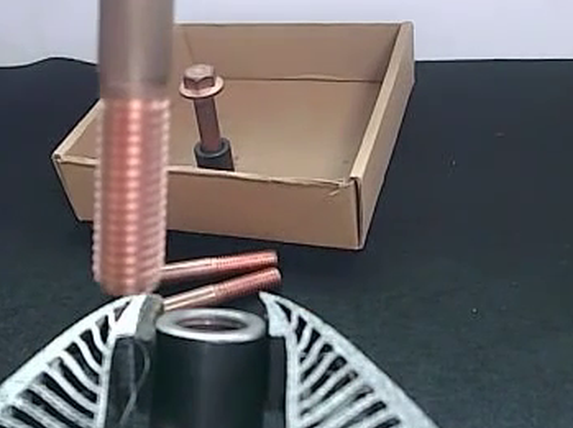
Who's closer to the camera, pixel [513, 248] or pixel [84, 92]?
pixel [513, 248]
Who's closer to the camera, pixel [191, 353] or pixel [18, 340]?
pixel [191, 353]
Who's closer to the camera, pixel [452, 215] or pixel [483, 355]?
pixel [483, 355]
